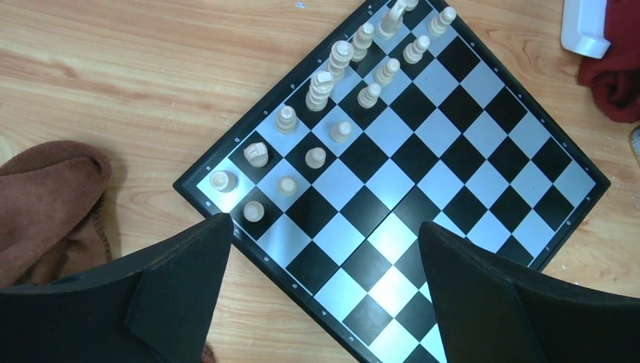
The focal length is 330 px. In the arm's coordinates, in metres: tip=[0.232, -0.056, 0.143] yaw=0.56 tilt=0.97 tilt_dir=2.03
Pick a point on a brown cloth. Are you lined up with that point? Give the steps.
Brown cloth: pixel (45, 204)
Going straight down, the gripper lands at: (305, 220)
Offset right in the picture ≈ -0.183 m
Offset up in the picture ≈ 0.007 m
Picture right, in the arm's axes = (cos(yaw), sin(yaw)) = (cos(0.56), sin(0.56)) = (0.847, 0.531)
Picture up, in the arm's axes = (-sin(yaw), cos(yaw)) = (-0.531, 0.847)
Move = offset right × picture right + offset up × picture up = -0.183 × (0.847, 0.531) + 0.007 × (-0.531, 0.847) = (-0.159, -0.091) m
New position = tip + move = (0.232, -0.056) + (-0.159, -0.091) = (0.073, -0.147) m
Distance to move = √((-0.159)² + (-0.091)²) = 0.183 m
Lined up (within 0.02 m)? 0.183 ≥ 0.02, so no
